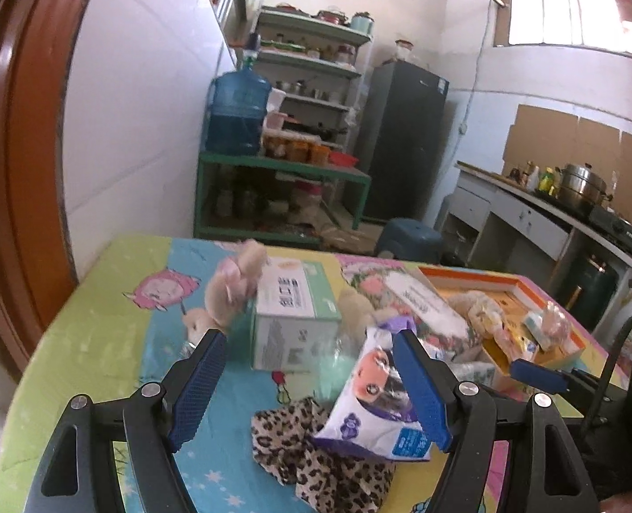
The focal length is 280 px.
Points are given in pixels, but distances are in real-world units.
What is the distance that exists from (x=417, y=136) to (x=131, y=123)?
91.51 inches

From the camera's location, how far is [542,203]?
86.8 cm

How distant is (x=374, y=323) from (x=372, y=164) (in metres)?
2.18

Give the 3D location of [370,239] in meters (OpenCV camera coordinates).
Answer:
(0.241, -0.076, 1.209)

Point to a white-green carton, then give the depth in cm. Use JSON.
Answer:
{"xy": [293, 310], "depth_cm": 20.1}

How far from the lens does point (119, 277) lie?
277 millimetres

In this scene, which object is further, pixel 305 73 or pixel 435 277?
pixel 305 73

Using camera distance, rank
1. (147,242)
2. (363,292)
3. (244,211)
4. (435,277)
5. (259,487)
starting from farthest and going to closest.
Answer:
(244,211), (435,277), (147,242), (363,292), (259,487)

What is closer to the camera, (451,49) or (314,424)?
(314,424)

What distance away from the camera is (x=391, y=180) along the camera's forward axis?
7.634 ft

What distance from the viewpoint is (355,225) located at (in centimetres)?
141.6

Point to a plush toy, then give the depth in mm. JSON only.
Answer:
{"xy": [232, 294], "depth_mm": 192}

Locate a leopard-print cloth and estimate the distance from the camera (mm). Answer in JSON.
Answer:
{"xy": [318, 453], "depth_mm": 138}

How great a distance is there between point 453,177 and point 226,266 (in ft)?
8.10

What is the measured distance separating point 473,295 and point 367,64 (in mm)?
2469

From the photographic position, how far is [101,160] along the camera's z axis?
0.938 ft

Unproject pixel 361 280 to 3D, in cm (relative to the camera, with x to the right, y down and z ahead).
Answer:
(5.0, 2.6, 29.8)

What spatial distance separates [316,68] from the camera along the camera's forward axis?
2035 millimetres

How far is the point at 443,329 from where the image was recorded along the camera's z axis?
0.23 m

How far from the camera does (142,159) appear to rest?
0.45m

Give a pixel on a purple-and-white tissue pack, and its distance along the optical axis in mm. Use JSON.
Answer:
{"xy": [373, 404], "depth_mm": 153}
